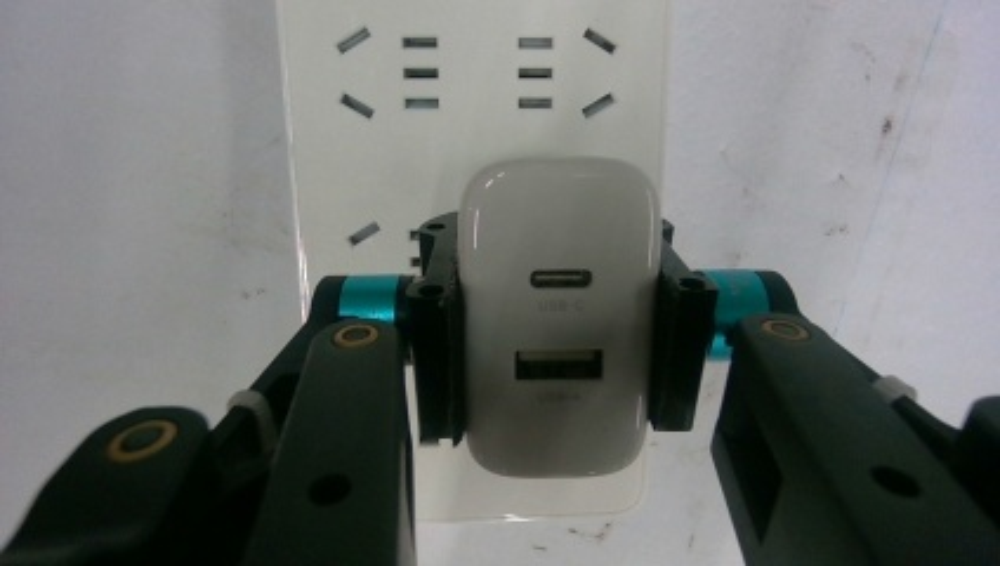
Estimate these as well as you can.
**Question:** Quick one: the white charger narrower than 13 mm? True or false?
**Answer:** false

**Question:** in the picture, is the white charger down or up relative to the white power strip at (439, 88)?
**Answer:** down

